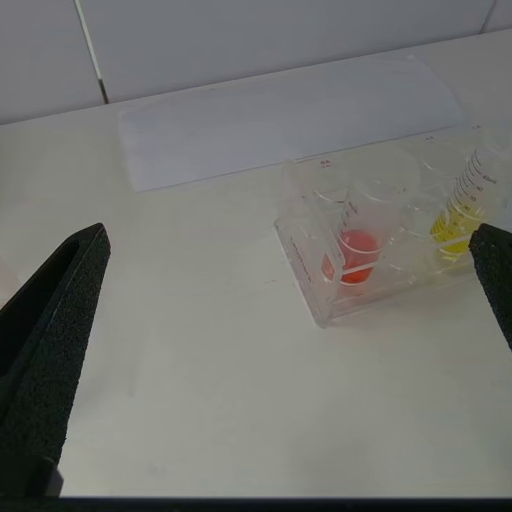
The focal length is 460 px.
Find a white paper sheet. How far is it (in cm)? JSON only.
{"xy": [233, 126], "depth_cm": 39.6}
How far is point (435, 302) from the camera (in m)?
0.314
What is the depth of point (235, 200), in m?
0.358
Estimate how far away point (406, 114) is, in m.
0.410
